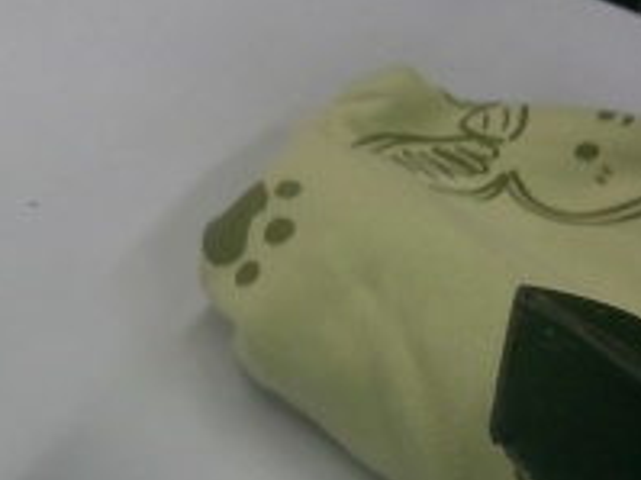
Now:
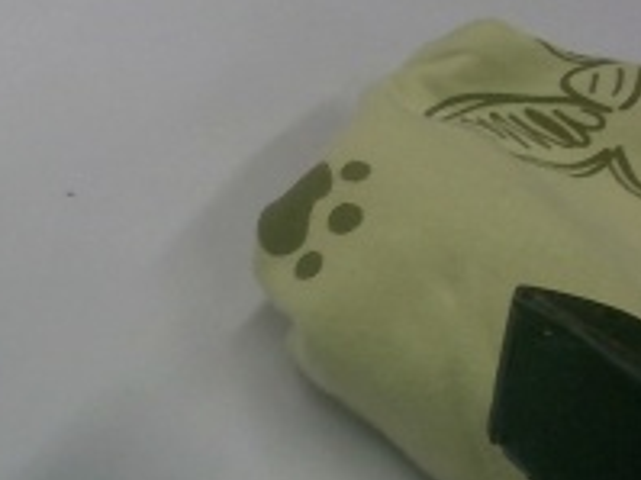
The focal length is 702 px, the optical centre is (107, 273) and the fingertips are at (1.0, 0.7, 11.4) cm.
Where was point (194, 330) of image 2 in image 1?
[147, 333]
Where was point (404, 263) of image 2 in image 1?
[331, 270]
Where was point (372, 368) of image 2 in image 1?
[304, 364]
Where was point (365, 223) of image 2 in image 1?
[296, 235]
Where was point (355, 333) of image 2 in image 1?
[290, 333]
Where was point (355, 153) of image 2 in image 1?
[288, 173]
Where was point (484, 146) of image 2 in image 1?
[401, 172]
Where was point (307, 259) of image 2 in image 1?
[246, 268]
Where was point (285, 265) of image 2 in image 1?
[226, 274]
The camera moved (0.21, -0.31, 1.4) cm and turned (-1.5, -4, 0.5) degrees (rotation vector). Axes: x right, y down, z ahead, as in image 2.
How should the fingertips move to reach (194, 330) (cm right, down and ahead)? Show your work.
Same point in image 1: (147, 333)
Lens distortion: small
Without the rotation = (147, 333) rotated by (1.5, 4, -0.5) degrees = (197, 314)
Shift in y = 314 − 330 = -16 px
Pixels from centre = 314 − 273 = 41 px
Depth = (focal length × move down − pixels from centre × move ahead) ÷ shift = (702 × (-0.31) − 41 × 1.4) ÷ (-16) = (-217.62 − 57.4) ÷ (-16) = -275.02 ÷ (-16) = 17.2 cm
Right of the camera = (x − centre x) × depth ÷ focal length = (194 − 107) × 17.2 ÷ 702 = 2.1 cm
Down from the camera = (y − centre y) × depth ÷ focal length = (330 − 273) × 17.2 ÷ 702 = 1.4 cm
From the fingertips = (right, down, depth) − fingertips = (2.1, 1.4, 17.2) − (1.0, 0.7, 11.4) = (1.1, 0.7, 5.8) cm
Between the fingers? no
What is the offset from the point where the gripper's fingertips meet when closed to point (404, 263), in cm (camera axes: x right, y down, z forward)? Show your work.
Same point in image 1: (331, 270)
Lens distortion: small
Without the rotation = (331, 270) rotated by (1.5, 4, -0.5) degrees = (386, 249)
Shift in x = 386 − 404 = -18 px
Pixels from centre = 386 − 107 = 279 px
Depth = (focal length × move right − pixels from centre × move ahead) ÷ shift = (702 × 0.21 − 279 × 1.4) ÷ (-18) = (147.42 − 390.6) ÷ (-18) = -243.18 ÷ (-18) = 13.5 cm
Right of the camera = (x − centre x) × depth ÷ focal length = (404 − 107) × 13.5 ÷ 702 = 5.7 cm
Down from the camera = (y − centre y) × depth ÷ focal length = (263 − 273) × 13.5 ÷ 702 = -0.2 cm
From the fingertips = (right, down, depth) − fingertips = (5.7, -0.2, 13.5) − (1.0, 0.7, 11.4) = (4.7, -0.9, 2.1) cm
Between the fingers? no
